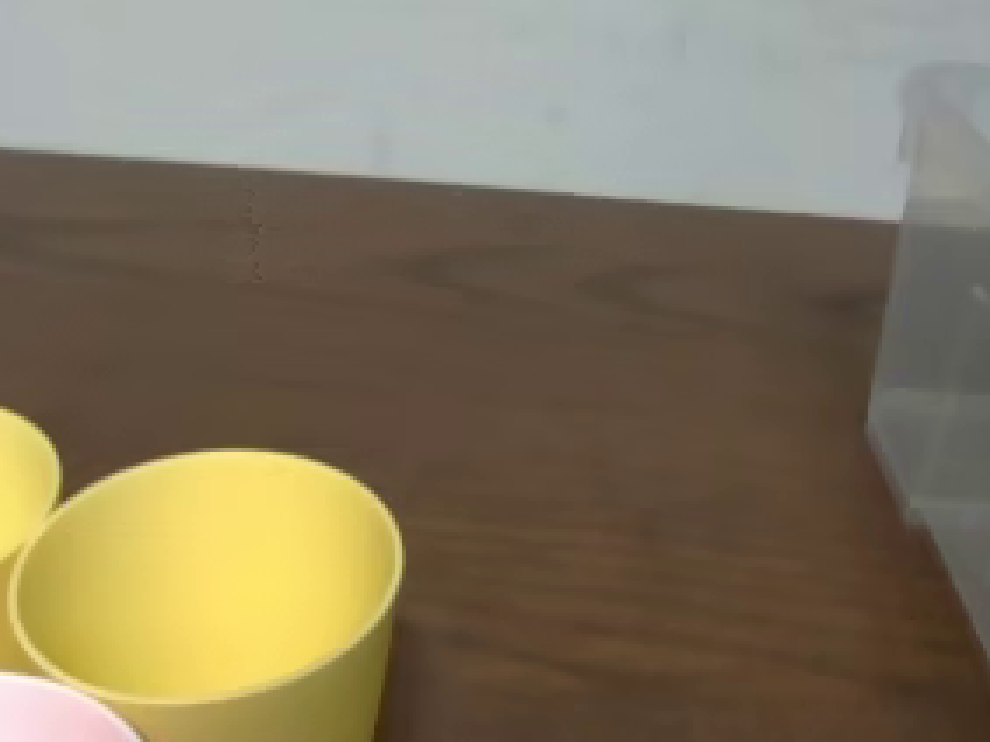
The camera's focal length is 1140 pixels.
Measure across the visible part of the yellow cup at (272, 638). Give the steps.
Physical span ~ 6.3 cm
Edges: (135, 721), (399, 563)
Span in the image = sqrt((399 - 135)**2 + (721 - 563)**2) = 308 px
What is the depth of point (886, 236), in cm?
61.1
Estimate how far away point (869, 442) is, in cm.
44.9
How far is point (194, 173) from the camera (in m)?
0.579
